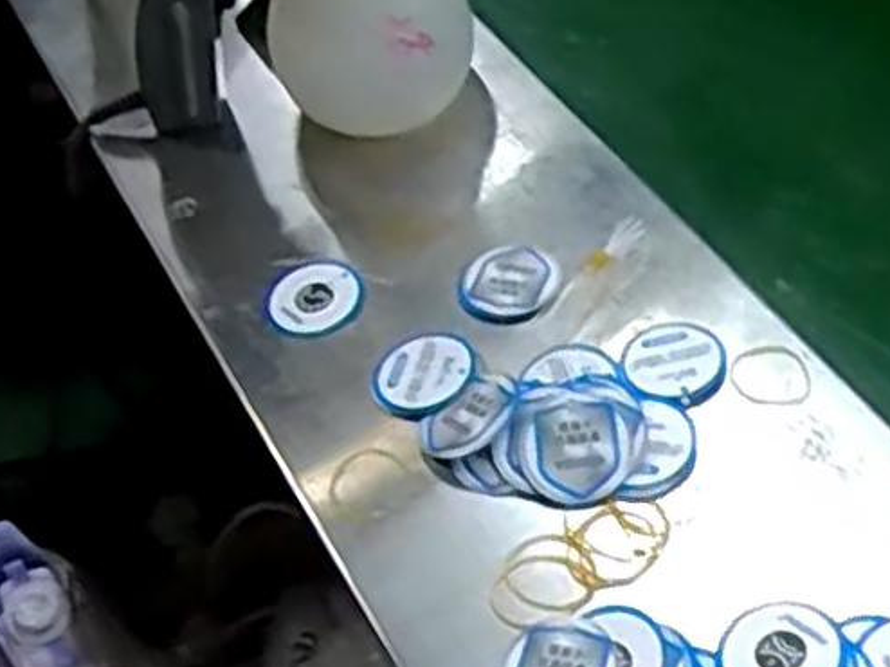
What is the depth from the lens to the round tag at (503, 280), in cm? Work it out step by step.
Edges: (458, 285), (560, 285)
Actual size across the view ≈ 5.1 cm
Size in the image = 560 − 458 = 102 px
Focal length ≈ 1240 px
Distance from the camera = focal length × actual size ÷ size in the image = 1240 × 5.1 ÷ 102 = 62.0 cm
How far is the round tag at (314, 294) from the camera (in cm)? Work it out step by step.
Edges: (265, 298), (364, 298)
Actual size across the view ≈ 5.0 cm
Size in the image = 364 − 265 = 99 px
Distance from the camera = focal length × actual size ÷ size in the image = 1240 × 5.0 ÷ 99 = 62.6 cm
